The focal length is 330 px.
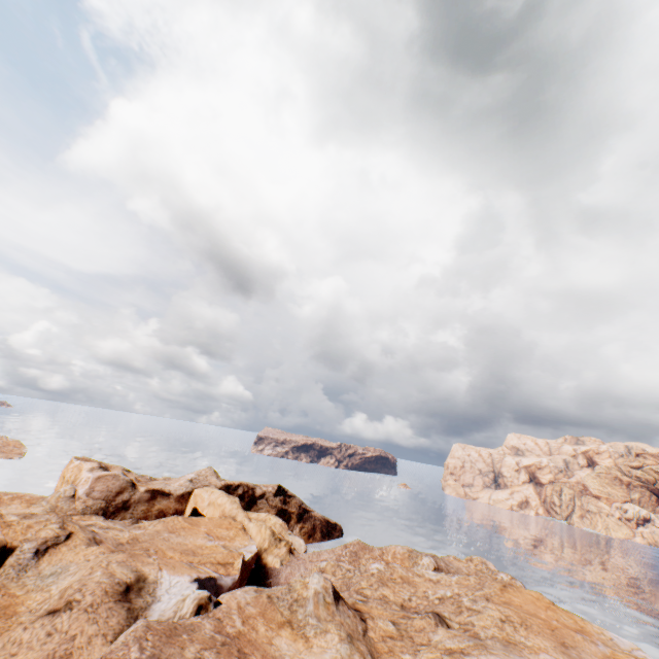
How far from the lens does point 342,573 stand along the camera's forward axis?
32812 mm

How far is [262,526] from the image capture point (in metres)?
44.9

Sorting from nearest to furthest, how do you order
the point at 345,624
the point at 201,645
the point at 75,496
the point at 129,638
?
the point at 129,638
the point at 201,645
the point at 345,624
the point at 75,496

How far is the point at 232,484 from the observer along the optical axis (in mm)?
59875

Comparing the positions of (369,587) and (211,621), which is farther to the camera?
(369,587)

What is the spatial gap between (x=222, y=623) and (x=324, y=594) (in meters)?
6.52

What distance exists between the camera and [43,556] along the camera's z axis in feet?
78.8

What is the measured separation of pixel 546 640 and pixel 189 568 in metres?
24.7

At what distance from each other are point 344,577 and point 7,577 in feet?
85.9

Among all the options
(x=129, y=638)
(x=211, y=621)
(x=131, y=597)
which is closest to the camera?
(x=129, y=638)

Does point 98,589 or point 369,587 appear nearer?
point 98,589

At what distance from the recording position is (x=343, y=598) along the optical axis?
23438 mm

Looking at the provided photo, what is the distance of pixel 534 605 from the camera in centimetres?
2605

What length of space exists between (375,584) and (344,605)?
992 cm

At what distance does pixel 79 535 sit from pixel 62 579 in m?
5.94

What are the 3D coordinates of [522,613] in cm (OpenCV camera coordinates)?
(1409, 2070, 2405)

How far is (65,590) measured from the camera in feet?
62.5

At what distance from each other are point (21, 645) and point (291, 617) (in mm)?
13578

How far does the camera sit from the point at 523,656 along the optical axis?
20438 mm

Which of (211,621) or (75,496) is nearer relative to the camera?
(211,621)

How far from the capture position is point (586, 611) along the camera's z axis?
57.0 metres

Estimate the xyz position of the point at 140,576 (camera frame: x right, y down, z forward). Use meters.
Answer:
(-11.94, 15.59, 20.83)

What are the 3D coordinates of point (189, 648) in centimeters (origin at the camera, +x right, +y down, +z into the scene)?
(-647, 1479, 1529)
